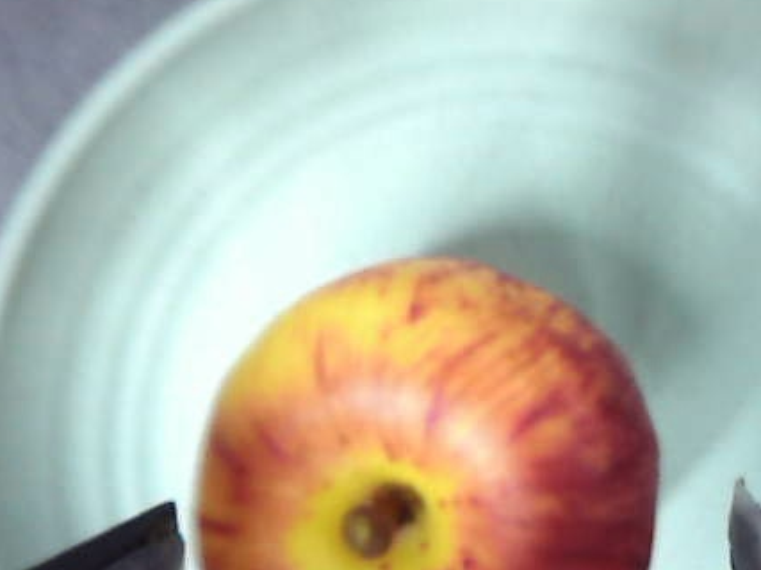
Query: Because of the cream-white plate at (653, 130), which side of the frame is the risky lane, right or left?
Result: right
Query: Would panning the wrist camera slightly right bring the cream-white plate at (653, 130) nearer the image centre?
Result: yes
